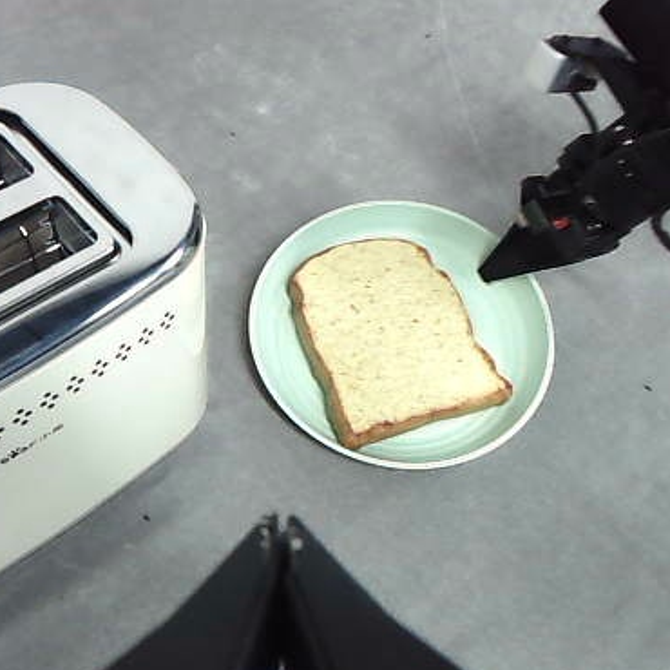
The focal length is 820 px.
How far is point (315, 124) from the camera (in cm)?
69.8
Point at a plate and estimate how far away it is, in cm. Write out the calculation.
Location: (509, 308)
Edge pixels: (248, 335), (553, 335)
Size in the image = 553 - 248 = 305 px
True size ≈ 21.2 cm
Depth = focal length * true size / size in the image = 820 * 21.2 / 305 = 57.0 cm
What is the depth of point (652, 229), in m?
0.642
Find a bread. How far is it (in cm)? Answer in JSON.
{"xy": [401, 363], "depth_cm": 54.4}
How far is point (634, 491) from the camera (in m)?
0.522
